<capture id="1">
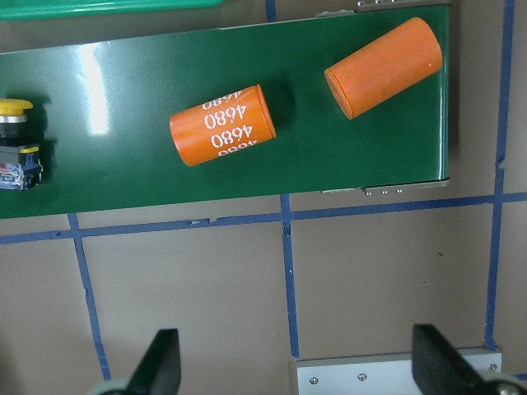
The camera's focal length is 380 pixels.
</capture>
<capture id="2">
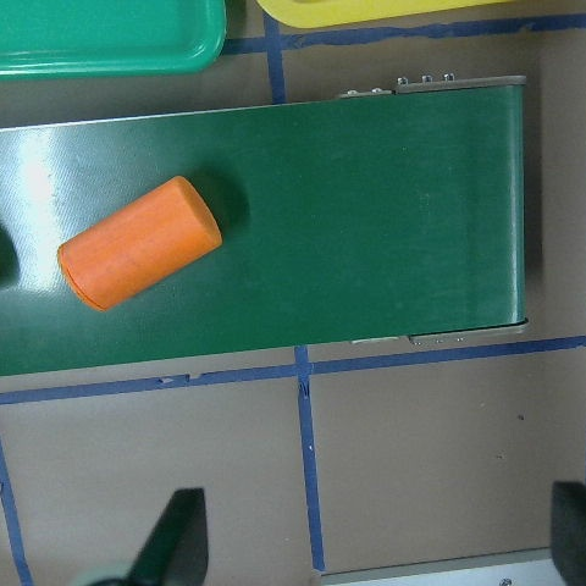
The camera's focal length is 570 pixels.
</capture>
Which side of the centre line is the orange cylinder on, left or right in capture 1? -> right
